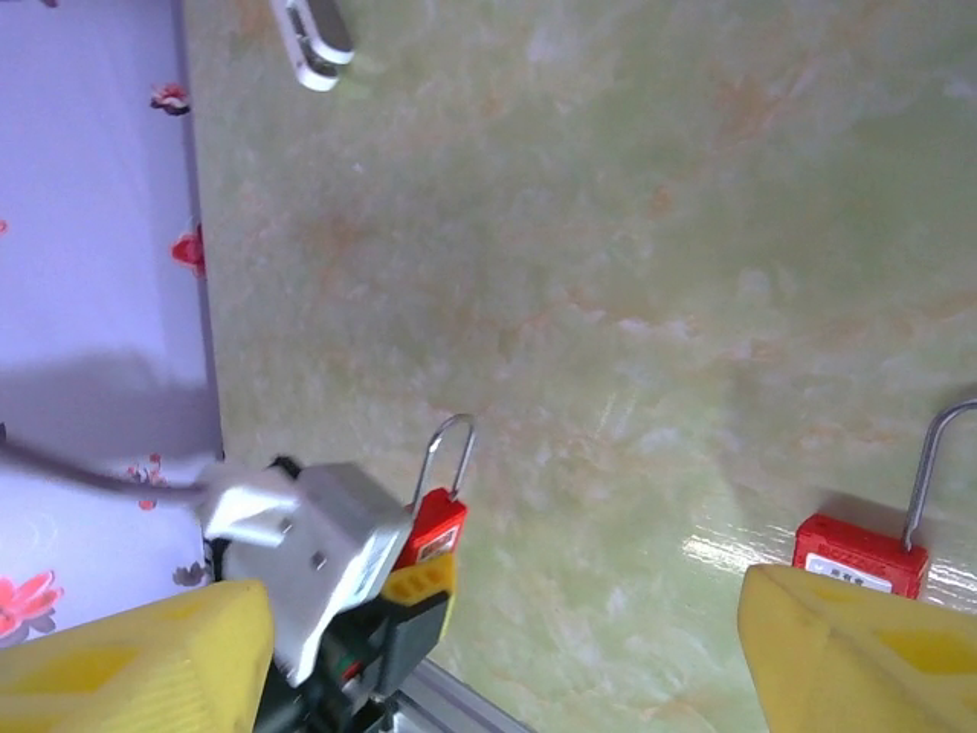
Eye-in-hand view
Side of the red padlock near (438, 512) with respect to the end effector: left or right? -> left
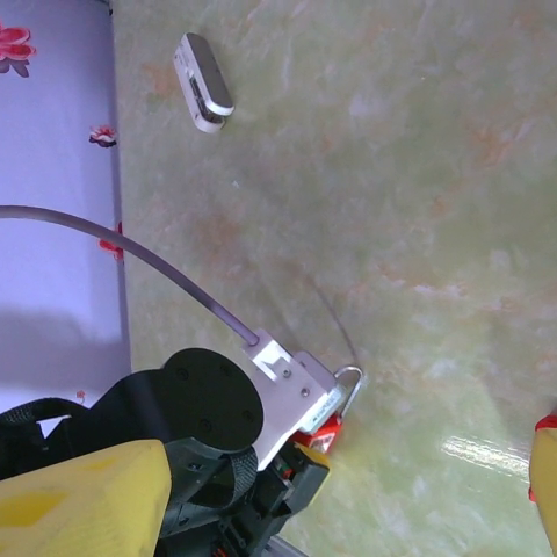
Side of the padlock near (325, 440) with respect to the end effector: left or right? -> left
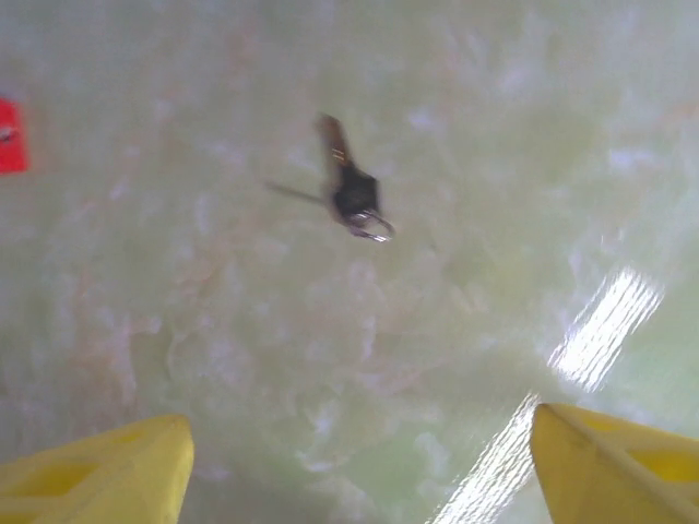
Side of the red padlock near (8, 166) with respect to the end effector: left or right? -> left
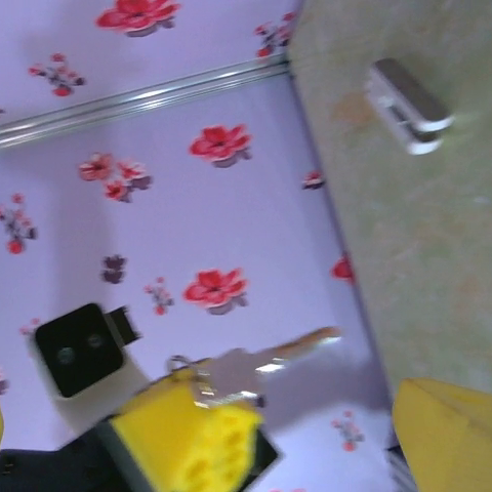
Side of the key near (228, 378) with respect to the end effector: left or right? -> right
